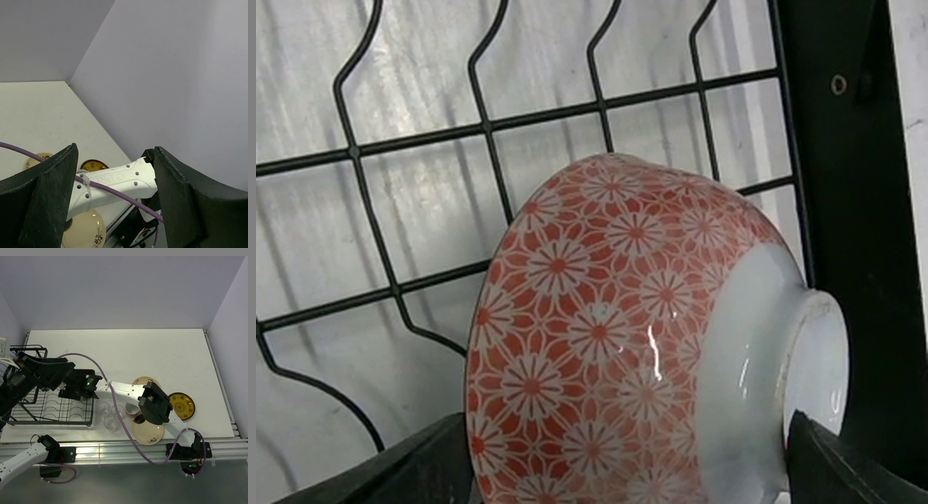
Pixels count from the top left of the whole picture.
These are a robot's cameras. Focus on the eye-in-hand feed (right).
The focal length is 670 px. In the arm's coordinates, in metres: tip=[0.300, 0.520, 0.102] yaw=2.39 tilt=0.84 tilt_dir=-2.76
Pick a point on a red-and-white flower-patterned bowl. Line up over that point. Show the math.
Red-and-white flower-patterned bowl: pixel (621, 370)
Going straight down, the gripper lands at: (627, 431)
Offset right in the picture ≈ -0.008 m
Offset up in the picture ≈ 0.017 m
Picture right, in the arm's axes = (cos(yaw), sin(yaw)) = (cos(2.39), sin(2.39)) = (-0.731, 0.683)
Picture up, in the arm's axes = (-sin(yaw), cos(yaw)) = (-0.683, -0.731)
Move = offset right * picture right + offset up * picture up = -0.008 * (-0.731, 0.683) + 0.017 * (-0.683, -0.731) = (-0.006, -0.018) m
New position = tip + move = (0.300, 0.520) + (-0.006, -0.018) = (0.294, 0.502) m
Length of the move = sqrt((-0.006)^2 + (-0.018)^2) = 0.019 m
Lined up to begin with (within 0.02 m)? 0.019 < 0.02, so yes
